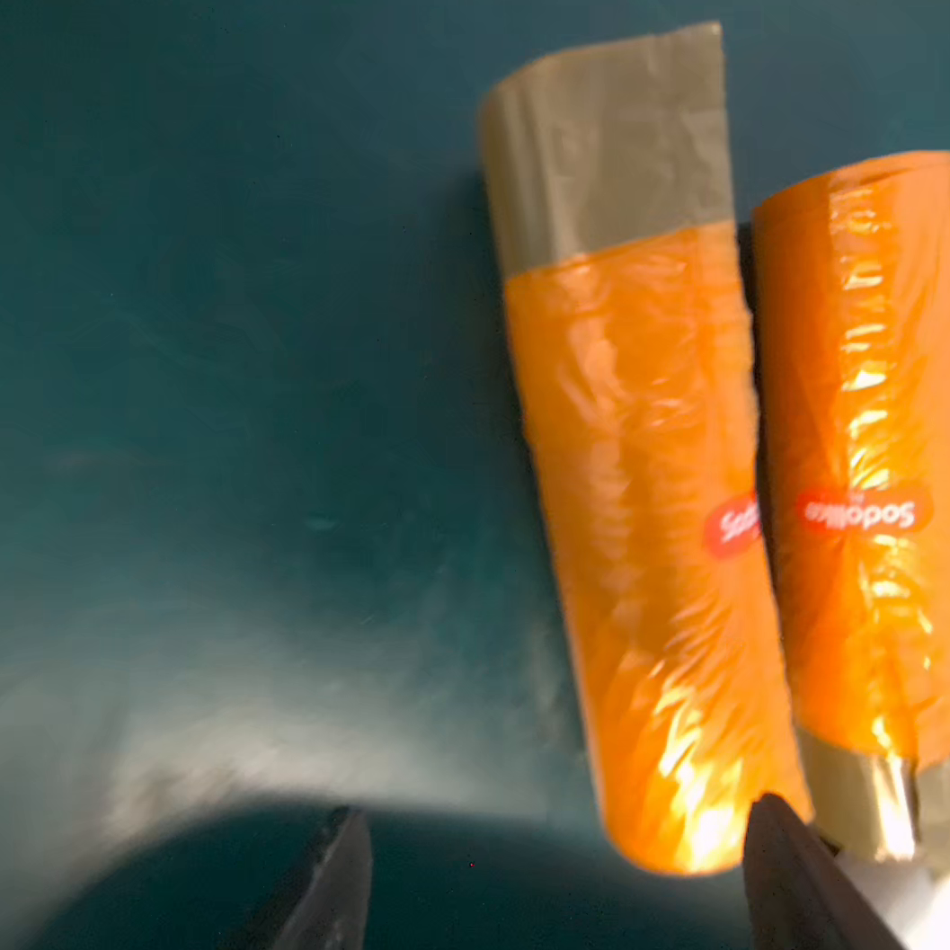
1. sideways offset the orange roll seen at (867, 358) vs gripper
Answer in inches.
2.4 in to the right
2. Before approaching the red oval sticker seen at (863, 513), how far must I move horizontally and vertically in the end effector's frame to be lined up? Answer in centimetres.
6.3 cm to the right, then 2.5 cm up
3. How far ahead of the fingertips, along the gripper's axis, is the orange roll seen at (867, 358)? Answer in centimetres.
5.1 cm
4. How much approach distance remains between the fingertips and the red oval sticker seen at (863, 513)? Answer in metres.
0.042 m
